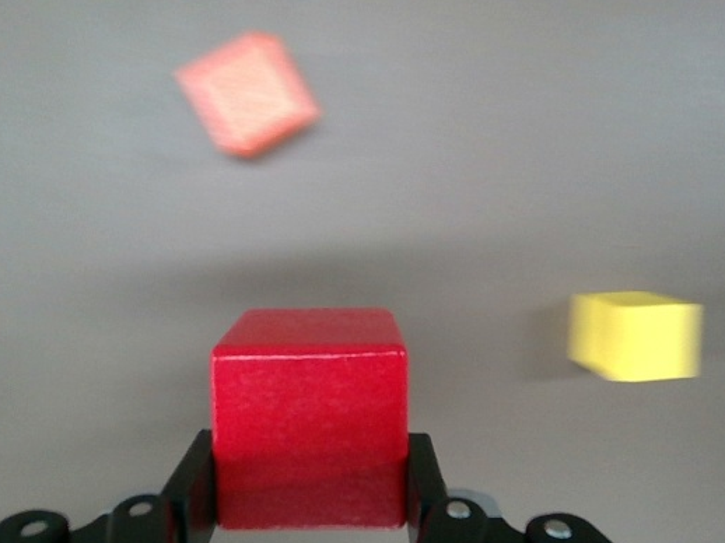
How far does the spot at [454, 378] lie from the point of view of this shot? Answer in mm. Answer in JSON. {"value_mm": 380}
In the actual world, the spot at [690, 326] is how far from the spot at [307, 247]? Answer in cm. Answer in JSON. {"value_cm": 29.0}
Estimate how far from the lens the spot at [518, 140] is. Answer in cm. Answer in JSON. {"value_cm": 36.1}
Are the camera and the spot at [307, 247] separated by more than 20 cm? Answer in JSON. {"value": true}
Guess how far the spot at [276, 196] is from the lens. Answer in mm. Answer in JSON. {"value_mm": 340}
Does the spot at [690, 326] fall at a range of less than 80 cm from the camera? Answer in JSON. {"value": true}
